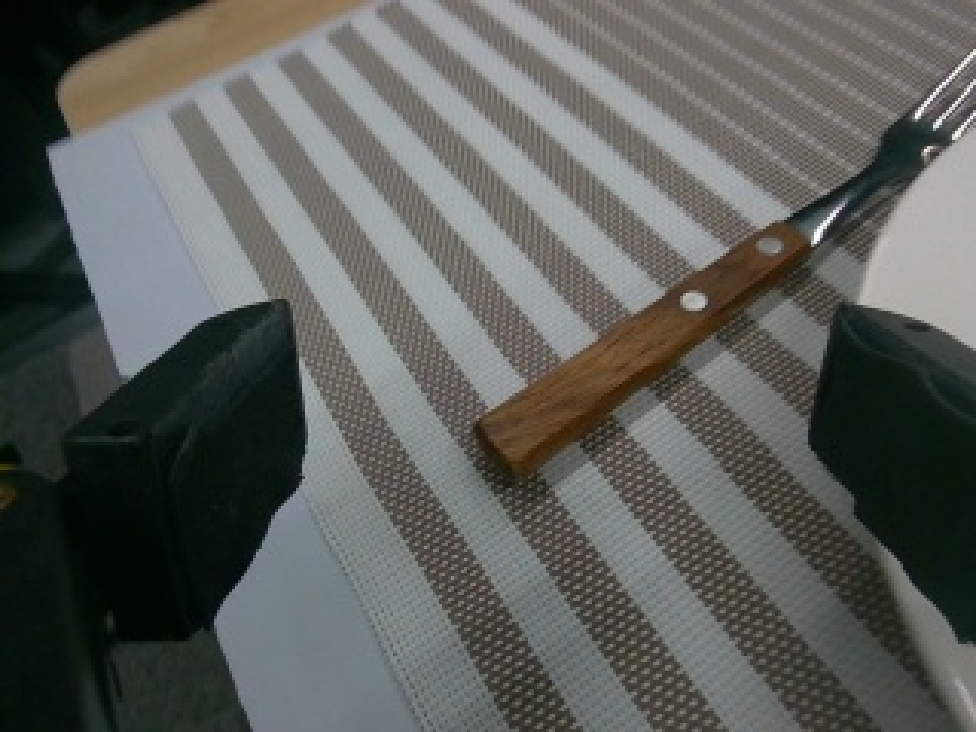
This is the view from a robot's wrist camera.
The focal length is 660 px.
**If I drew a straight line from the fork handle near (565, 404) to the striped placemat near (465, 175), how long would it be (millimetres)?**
97 millimeters

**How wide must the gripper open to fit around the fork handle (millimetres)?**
15 millimeters

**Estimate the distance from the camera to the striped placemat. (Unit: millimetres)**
210 millimeters

